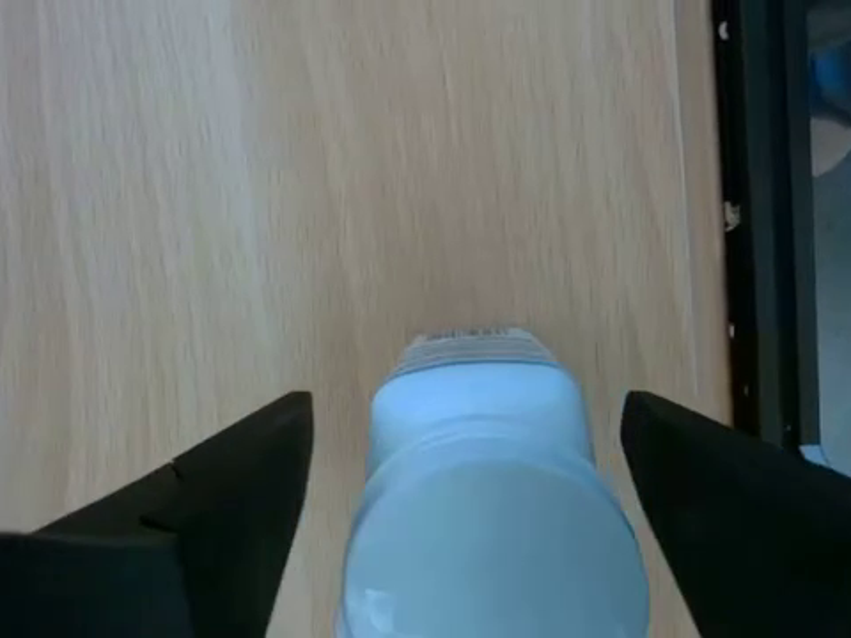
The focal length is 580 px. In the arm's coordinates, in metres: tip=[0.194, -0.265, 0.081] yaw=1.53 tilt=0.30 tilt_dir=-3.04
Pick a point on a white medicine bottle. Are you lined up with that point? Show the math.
White medicine bottle: at (479, 497)
Spot straight below the gripper: (466, 423)
Error right in the picture ~ 0.000 m
Error up in the picture ~ -0.001 m
Picture right, in the arm's axes = (cos(yaw), sin(yaw)) = (cos(1.53), sin(1.53)) = (0.041, 0.999)
Picture up, in the arm's axes = (-sin(yaw), cos(yaw)) = (-0.999, 0.041)
Move = error right * picture right + error up * picture up = 0.000 * (0.041, 0.999) + (-0.001) * (-0.999, 0.041) = (0.001, 0.000) m
New position = tip + move = (0.194, -0.265) + (0.001, 0.000) = (0.195, -0.265) m
Length of the move = sqrt(0.001**2 + 0.000**2) = 0.001 m
Lined up (within 0.02 m)? 0.001 < 0.02, so yes
